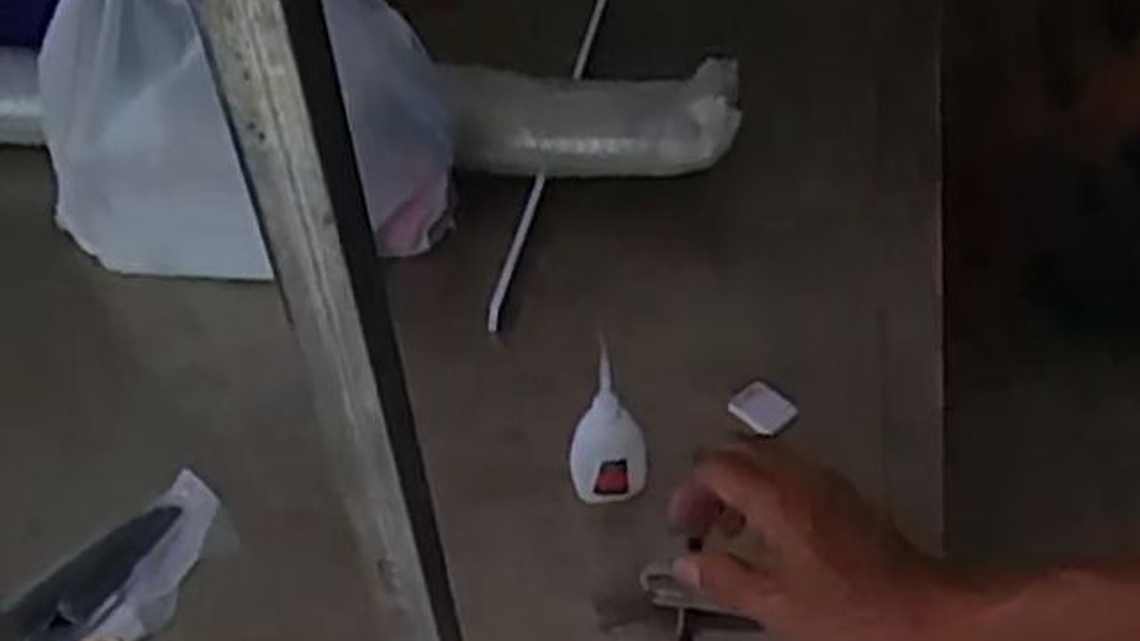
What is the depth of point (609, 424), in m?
0.739
